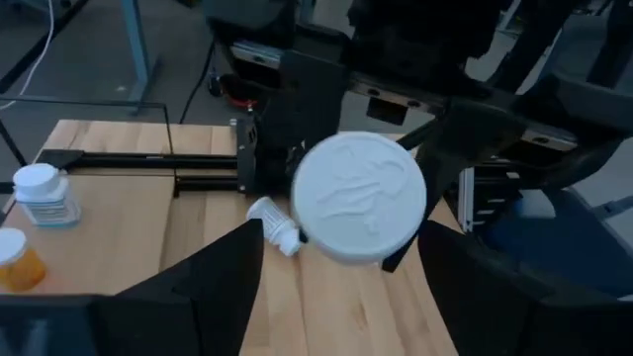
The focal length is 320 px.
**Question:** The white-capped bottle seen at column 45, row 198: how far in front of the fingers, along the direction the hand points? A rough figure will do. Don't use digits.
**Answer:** Twenty-five centimetres.

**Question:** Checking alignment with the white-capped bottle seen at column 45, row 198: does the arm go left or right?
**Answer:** Left.

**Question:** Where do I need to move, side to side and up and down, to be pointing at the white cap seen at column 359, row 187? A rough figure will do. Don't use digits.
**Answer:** Right zero centimetres / up two centimetres.

